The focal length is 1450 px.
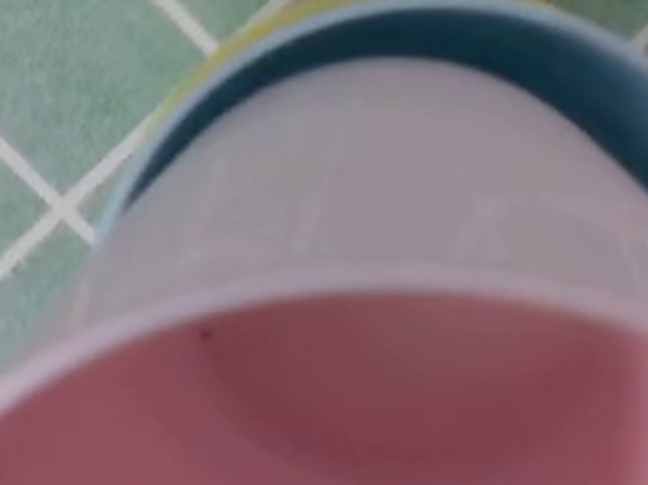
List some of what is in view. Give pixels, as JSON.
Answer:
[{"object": "blue cup", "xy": [608, 85]}]

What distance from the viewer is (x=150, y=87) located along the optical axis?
0.27m

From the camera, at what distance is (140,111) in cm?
27.5

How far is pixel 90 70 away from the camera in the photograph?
0.27 metres

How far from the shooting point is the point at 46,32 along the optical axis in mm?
270

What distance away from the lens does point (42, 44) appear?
0.27 meters
